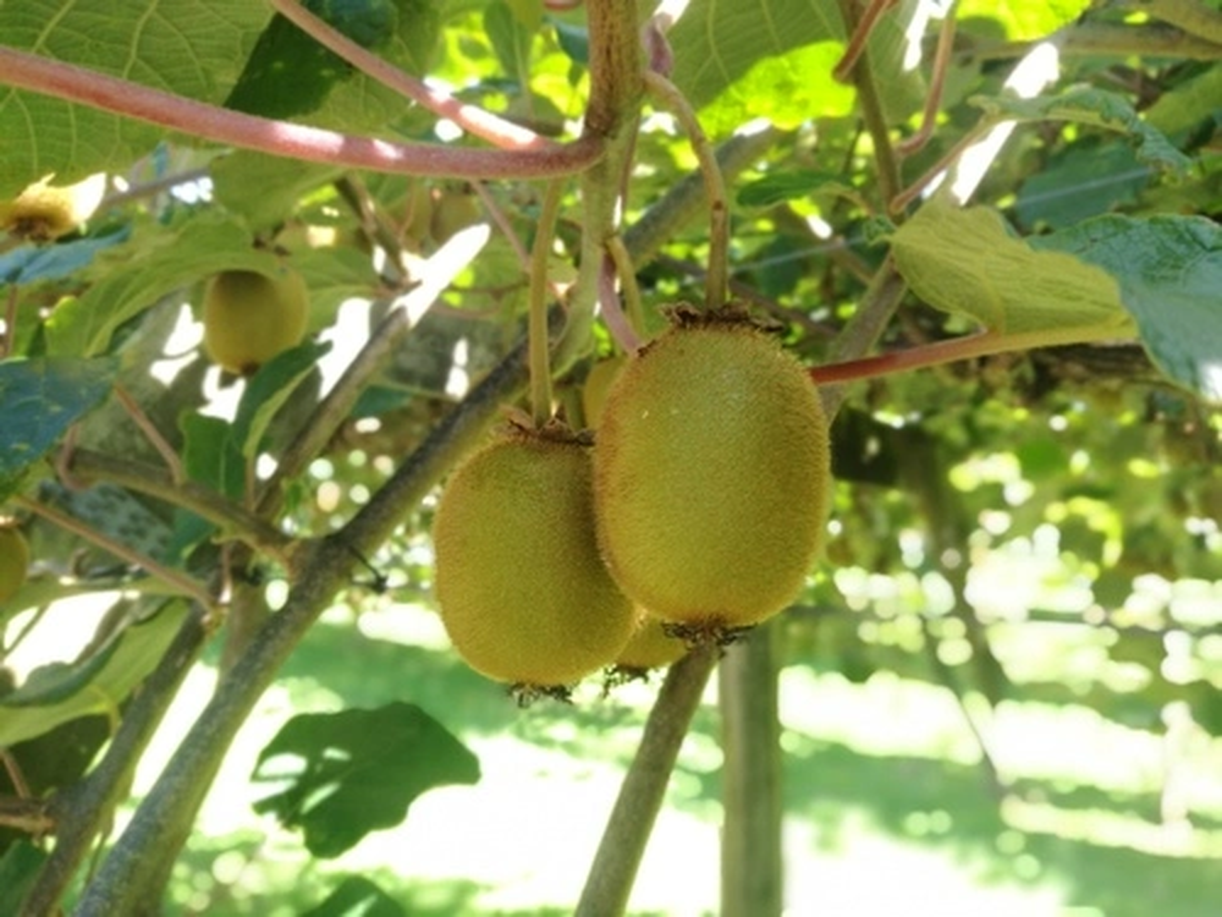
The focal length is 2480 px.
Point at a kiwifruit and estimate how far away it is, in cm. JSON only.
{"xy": [712, 475], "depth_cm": 54.3}
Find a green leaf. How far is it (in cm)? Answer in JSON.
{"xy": [1003, 275], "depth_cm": 55.4}
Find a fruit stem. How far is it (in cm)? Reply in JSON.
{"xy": [541, 306], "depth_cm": 59.8}
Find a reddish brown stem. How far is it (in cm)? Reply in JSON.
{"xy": [954, 353], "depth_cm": 57.6}
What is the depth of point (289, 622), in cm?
71.1
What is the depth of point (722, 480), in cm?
54.3
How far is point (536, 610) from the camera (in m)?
0.580
